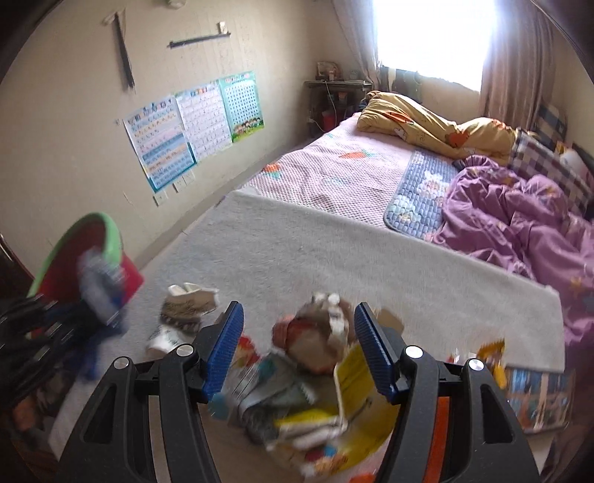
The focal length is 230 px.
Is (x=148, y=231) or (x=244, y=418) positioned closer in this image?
(x=244, y=418)

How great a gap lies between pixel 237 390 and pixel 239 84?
6.371 feet

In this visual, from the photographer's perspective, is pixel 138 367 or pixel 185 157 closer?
pixel 138 367

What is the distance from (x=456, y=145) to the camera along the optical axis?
3.250 ft

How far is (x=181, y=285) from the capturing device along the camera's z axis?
22.6 cm

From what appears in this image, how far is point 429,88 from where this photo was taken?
5.331 ft

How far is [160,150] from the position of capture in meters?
1.169

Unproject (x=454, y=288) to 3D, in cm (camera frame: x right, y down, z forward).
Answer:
(16.0, 3.9, 18.8)

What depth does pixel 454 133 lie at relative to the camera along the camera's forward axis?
973 mm

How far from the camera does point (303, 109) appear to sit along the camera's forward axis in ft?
7.176

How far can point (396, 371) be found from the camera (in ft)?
0.218

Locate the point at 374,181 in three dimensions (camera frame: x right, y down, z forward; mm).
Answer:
(333, -292, 906)

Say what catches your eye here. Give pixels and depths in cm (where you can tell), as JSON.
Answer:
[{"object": "grey table", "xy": [297, 253], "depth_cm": 24.1}, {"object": "bin", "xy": [111, 234], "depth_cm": 22.3}, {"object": "crumpled brown wrapper", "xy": [319, 334], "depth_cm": 12.3}, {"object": "colourful packet", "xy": [538, 398]}, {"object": "bed", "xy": [353, 167], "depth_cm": 99.1}]

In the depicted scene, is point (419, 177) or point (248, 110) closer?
point (419, 177)

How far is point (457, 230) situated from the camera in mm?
596

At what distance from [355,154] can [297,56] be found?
5.406 ft

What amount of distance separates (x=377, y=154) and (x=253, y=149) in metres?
1.193

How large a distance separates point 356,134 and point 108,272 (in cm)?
144.6
